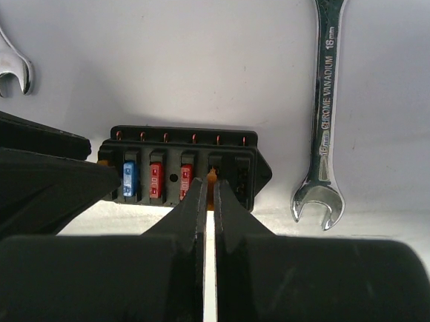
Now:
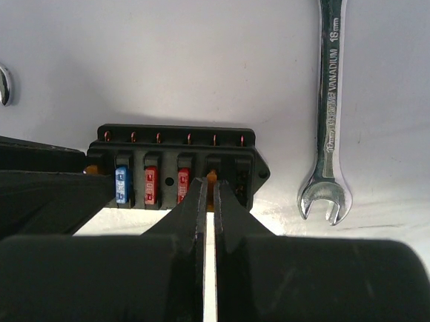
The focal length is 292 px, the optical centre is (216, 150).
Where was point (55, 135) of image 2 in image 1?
[67, 125]
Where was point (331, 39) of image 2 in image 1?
[327, 47]
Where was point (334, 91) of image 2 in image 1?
[329, 96]
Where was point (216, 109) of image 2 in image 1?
[216, 109]
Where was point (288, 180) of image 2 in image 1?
[283, 182]
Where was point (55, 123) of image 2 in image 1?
[67, 113]
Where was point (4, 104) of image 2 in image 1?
[25, 93]
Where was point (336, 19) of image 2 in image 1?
[332, 28]
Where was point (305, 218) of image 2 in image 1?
[297, 221]
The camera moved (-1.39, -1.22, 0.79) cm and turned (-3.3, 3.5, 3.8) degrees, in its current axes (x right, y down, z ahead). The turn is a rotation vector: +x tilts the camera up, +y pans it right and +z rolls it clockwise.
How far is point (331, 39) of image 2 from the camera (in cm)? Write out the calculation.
In image 1: (327, 47)
Lens distortion: small
Corrected for the turn = (327, 47) rotated by (3.3, -3.5, -3.8) degrees = (302, 23)
Parallax in x = 302 − 331 = -29 px
Pixels from centre = 302 − 216 = 86 px
Depth = (focal length × move right − pixels from centre × move ahead) / parallax = (292 × (-1.39) − 86 × 0.79) / (-29) = (-405.88 − 67.94) / (-29) = -473.82 / (-29) = 16.3 cm
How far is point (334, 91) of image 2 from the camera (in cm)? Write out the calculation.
In image 1: (329, 96)
Lens distortion: small
Corrected for the turn = (329, 96) rotated by (3.3, -3.5, -3.8) degrees = (306, 73)
Parallax in x = 306 − 334 = -28 px
Pixels from centre = 306 − 216 = 90 px
Depth = (focal length × move right − pixels from centre × move ahead) / parallax = (292 × (-1.39) − 90 × 0.79) / (-28) = (-405.88 − 71.1) / (-28) = -476.98 / (-28) = 17.0 cm
